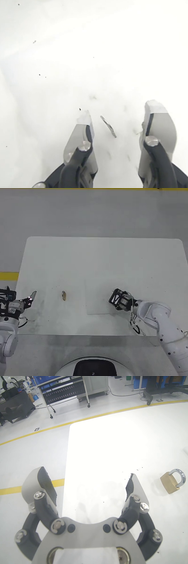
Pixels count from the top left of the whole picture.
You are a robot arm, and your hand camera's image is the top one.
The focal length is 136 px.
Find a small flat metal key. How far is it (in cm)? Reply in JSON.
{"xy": [109, 125], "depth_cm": 15.4}
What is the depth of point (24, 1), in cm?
18.4
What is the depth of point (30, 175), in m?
0.135
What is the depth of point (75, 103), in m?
0.156
